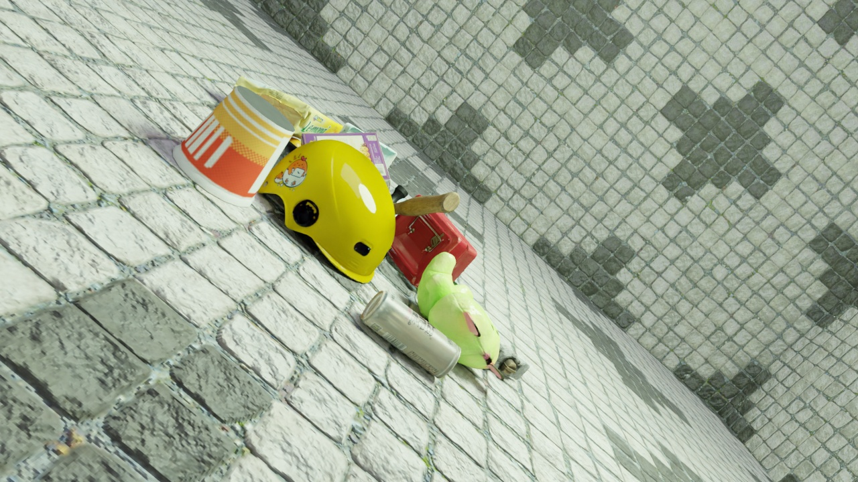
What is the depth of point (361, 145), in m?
1.117
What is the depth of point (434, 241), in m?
1.101
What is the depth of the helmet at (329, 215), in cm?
96.2
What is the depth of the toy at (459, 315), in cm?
97.0
